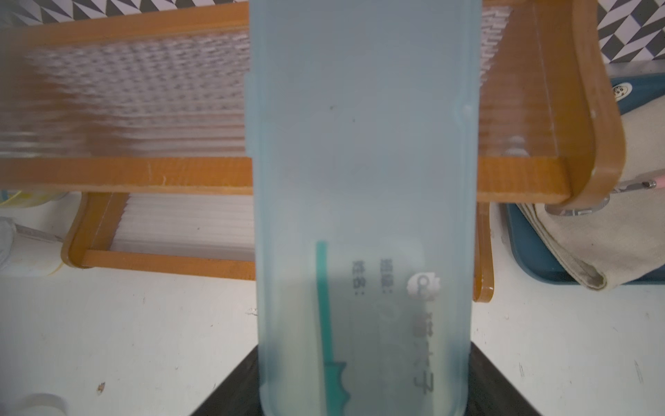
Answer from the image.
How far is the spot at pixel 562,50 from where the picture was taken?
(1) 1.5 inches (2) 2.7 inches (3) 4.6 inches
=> (3)
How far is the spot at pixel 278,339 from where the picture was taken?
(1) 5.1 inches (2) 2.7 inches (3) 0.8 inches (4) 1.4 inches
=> (2)
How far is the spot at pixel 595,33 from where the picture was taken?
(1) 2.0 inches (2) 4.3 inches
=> (2)
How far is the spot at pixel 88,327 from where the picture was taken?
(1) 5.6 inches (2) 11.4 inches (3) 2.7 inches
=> (2)
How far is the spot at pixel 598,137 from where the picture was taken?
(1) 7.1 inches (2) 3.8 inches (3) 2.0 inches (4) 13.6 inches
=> (2)
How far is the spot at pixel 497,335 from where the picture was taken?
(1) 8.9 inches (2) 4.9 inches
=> (1)
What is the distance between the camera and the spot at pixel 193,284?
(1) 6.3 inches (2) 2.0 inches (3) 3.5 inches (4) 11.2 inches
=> (4)
